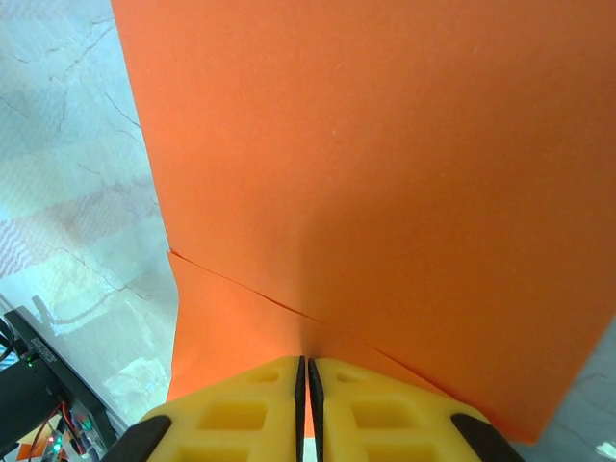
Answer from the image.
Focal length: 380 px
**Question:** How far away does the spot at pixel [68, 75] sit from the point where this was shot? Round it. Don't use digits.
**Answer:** Four inches

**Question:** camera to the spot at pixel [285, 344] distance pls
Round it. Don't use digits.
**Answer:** Four inches

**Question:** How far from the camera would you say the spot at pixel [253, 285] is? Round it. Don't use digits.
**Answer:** Four inches

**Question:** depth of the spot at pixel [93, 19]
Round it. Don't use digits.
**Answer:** Four inches

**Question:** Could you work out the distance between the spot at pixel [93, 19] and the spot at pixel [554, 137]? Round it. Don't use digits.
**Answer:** Four inches

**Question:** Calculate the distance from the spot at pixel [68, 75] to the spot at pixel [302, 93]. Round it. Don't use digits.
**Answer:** Four inches

